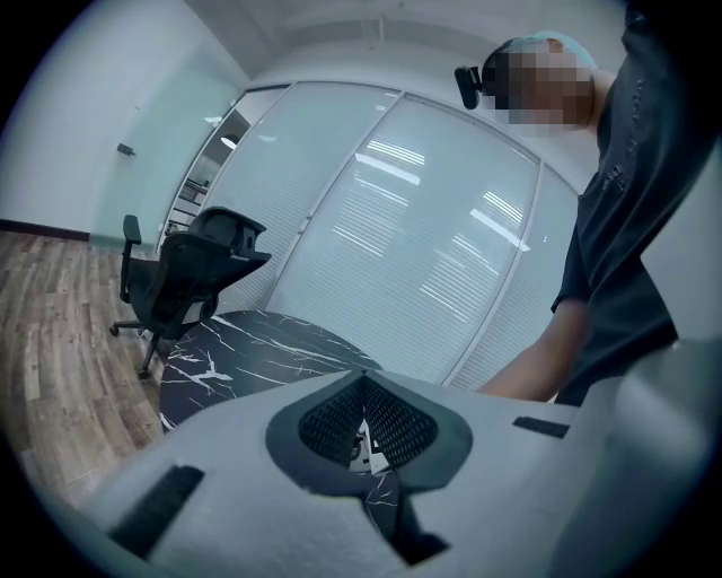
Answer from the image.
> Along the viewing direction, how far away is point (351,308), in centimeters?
86.1 centimeters.
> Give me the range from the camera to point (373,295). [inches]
33.3 inches.
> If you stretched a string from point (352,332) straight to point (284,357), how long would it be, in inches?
16.7 inches.
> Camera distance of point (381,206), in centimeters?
84.7 centimeters.
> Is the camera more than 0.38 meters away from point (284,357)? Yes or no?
Yes.
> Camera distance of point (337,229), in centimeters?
87.9 centimeters.
